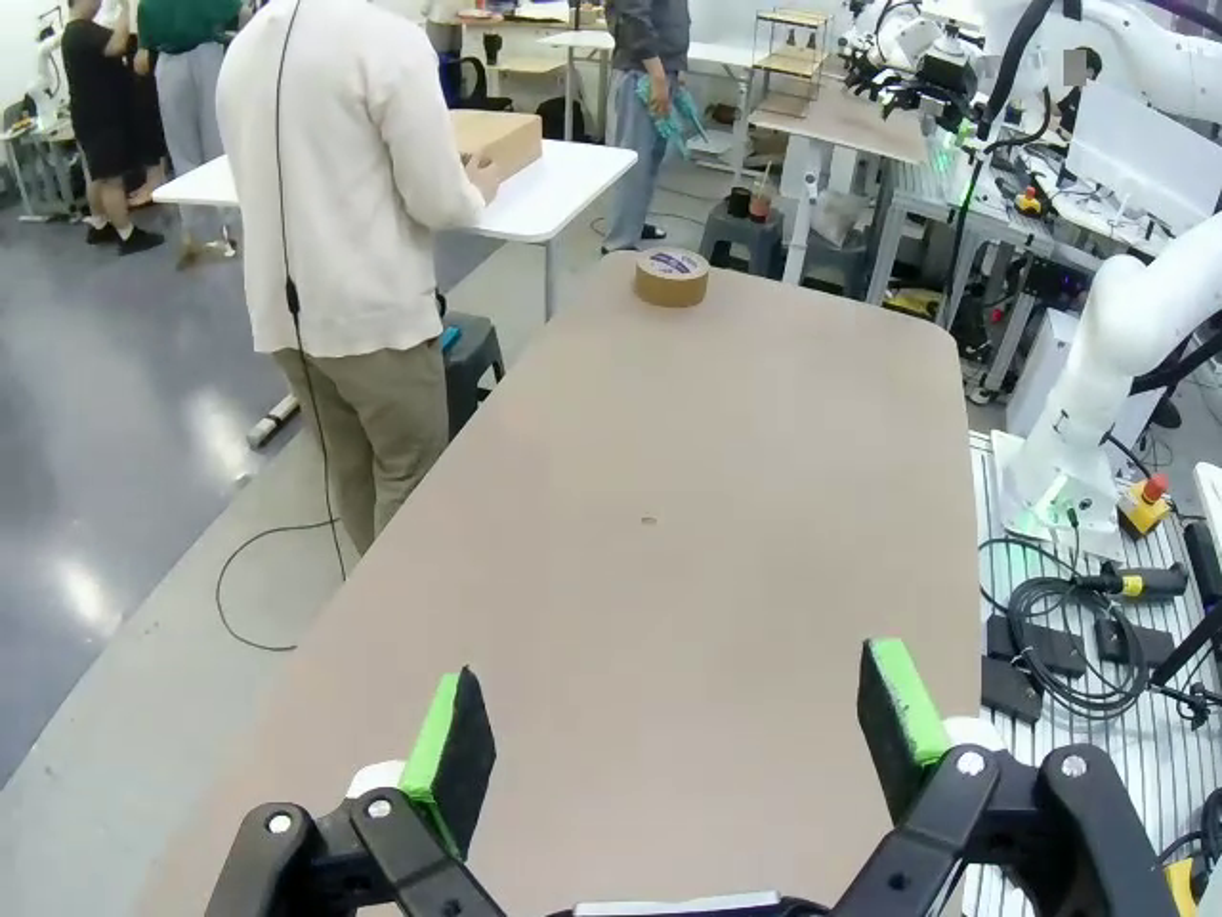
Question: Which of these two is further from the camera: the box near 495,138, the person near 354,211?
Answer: The box

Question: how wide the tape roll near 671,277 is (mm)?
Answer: 107 millimeters

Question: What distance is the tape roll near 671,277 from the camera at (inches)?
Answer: 38.5 inches

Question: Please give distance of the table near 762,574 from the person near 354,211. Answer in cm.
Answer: 73.4 centimeters

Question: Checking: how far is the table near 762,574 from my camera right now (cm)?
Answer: 64.8 centimeters

